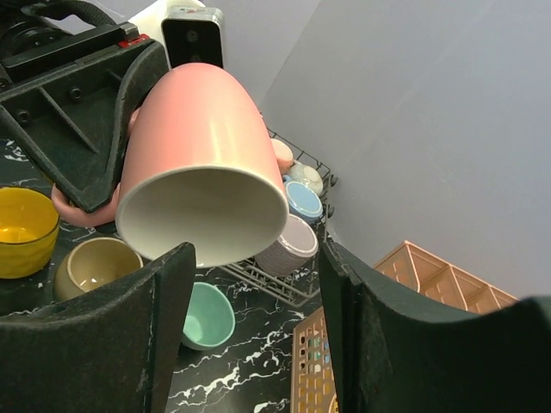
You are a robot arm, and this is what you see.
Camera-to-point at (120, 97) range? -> The point at (120, 97) has a depth from the camera of 186mm.
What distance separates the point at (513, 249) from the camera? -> Along the camera's viewing axis, the point at (513, 249) is 588mm out.
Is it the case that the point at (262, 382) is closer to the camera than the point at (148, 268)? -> no
